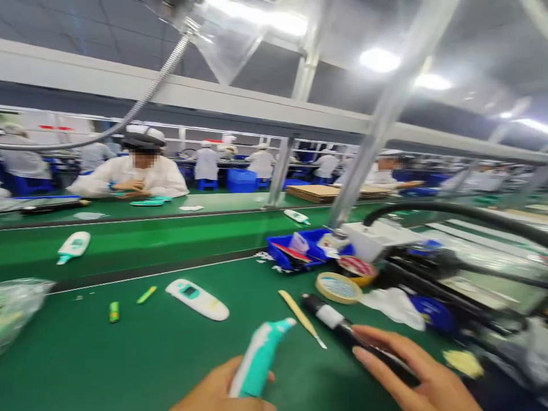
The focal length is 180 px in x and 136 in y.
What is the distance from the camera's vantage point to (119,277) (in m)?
0.317

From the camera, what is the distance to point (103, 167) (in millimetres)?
711

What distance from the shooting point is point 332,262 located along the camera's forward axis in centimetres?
54.1

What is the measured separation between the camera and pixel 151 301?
0.281 metres

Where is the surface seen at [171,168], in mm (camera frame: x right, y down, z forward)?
(-587, -284, 906)

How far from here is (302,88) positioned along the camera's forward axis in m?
0.667

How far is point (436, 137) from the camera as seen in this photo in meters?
0.647

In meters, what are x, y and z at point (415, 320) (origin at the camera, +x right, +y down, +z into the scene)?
(0.250, 0.280, 0.398)

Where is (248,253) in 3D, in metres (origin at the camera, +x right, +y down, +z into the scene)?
(-0.077, 0.182, 0.499)

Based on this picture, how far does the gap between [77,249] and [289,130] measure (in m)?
0.828

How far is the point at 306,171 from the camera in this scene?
17.478 ft

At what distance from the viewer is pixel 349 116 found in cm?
47.2

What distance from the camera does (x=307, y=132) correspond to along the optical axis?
732 mm
